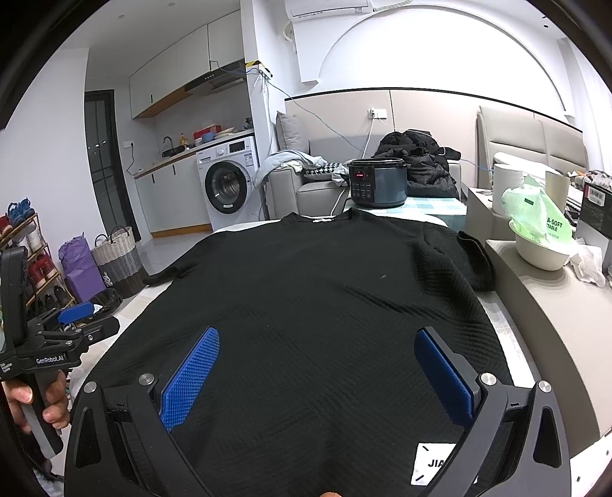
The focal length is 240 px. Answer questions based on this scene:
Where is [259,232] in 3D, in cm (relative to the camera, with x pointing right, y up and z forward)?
(-14.6, 8.0, 61.6)

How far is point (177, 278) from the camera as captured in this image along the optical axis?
44.4cm

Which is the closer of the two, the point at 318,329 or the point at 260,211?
the point at 318,329

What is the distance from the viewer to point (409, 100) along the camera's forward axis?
6.399ft

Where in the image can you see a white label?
(432, 464)

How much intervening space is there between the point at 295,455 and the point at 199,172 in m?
2.464

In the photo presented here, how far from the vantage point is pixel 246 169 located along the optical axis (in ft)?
6.330

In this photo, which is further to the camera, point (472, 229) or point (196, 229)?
point (196, 229)

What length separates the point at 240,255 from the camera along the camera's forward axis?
501 mm

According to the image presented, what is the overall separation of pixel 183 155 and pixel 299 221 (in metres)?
2.302

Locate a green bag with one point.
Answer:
(539,233)

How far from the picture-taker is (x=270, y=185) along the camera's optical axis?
5.927 ft

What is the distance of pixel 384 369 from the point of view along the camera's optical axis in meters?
0.221

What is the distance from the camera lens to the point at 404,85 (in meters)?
1.884

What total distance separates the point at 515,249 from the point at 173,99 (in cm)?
349.8

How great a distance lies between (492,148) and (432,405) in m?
2.879

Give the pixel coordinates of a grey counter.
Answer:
(554,313)

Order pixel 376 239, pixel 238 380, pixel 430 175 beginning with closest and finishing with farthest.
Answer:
pixel 238 380 → pixel 376 239 → pixel 430 175

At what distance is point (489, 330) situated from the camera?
221mm

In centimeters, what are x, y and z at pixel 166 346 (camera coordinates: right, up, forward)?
(-21.1, -12.0, 27.2)
